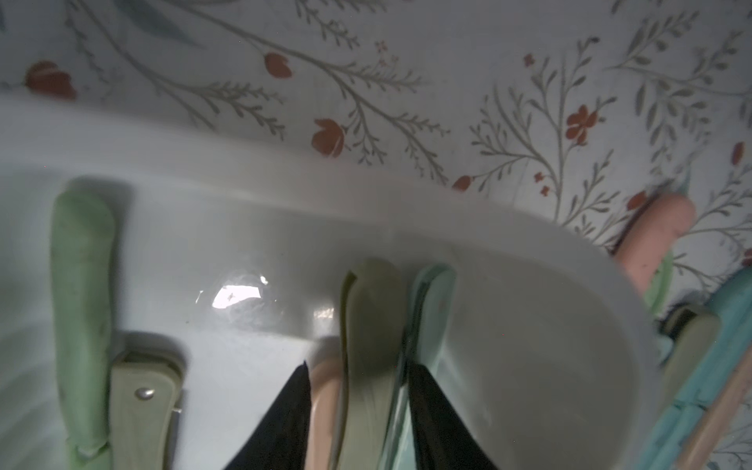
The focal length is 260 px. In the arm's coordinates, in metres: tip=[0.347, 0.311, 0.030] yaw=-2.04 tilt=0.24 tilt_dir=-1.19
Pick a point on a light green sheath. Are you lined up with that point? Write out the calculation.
Light green sheath: at (366, 380)
Spot straight below the gripper: (366, 380)
Error right in the picture ≈ 0.000 m
Error up in the picture ≈ 0.001 m
Picture right, in the arm's axes = (cos(yaw), sin(yaw)) = (cos(-2.04), sin(-2.04)) = (-0.452, -0.892)
Picture up, in the arm's axes = (-sin(yaw), cos(yaw)) = (0.892, -0.452)
Move = error right · picture right + error up · picture up = 0.000 · (-0.452, -0.892) + 0.001 · (0.892, -0.452) = (0.001, 0.000) m
Goal = tip + move = (0.347, 0.311) + (0.001, 0.000) = (0.348, 0.311) m
Distance to move = √(0.001² + 0.000²) = 0.001 m
Lined up (within 0.02 m)? 0.001 < 0.02, so yes
